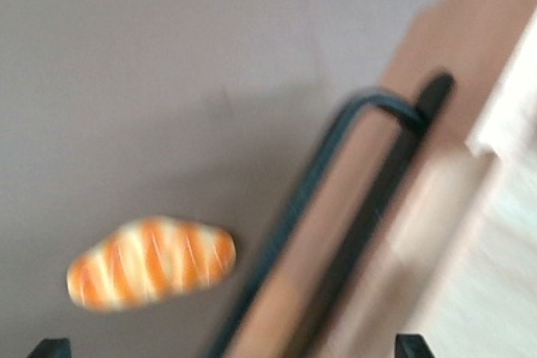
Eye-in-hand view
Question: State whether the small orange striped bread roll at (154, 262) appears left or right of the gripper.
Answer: Left.

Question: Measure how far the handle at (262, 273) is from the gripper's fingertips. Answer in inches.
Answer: 1.9 in.

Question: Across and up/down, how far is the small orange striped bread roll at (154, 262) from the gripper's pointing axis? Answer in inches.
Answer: Left by 3.0 in, down by 3.3 in.

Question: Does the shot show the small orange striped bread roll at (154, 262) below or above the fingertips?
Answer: Above.

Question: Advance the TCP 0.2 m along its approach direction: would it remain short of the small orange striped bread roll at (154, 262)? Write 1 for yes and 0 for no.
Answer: 1

